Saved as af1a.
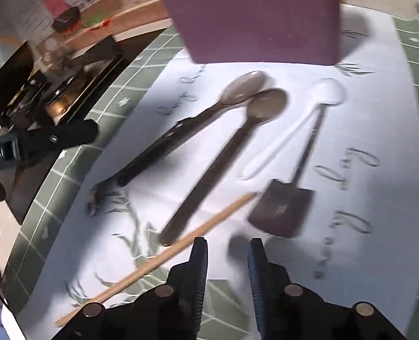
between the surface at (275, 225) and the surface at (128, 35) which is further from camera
The surface at (128, 35).
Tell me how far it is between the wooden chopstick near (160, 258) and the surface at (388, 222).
Roughly 15.2 cm.
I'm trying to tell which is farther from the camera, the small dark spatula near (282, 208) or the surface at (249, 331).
The small dark spatula near (282, 208).
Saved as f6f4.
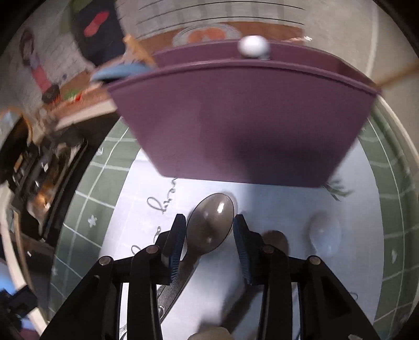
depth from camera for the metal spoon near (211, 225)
Roughly 12.2 cm.
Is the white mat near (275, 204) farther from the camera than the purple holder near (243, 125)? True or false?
True.
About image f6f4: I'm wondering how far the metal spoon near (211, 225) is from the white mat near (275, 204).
Roughly 5.8 cm.
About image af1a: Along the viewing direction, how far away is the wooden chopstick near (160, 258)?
Roughly 15.5 cm.
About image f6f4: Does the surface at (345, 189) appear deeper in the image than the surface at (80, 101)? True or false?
False.
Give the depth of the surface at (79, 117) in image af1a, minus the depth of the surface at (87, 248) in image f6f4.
18.6 cm.
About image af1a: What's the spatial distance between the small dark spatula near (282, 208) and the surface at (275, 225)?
Roughly 1.3 cm.
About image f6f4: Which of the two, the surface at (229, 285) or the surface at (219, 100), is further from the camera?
The surface at (229, 285).
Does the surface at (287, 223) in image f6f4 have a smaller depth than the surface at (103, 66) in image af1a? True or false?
True.
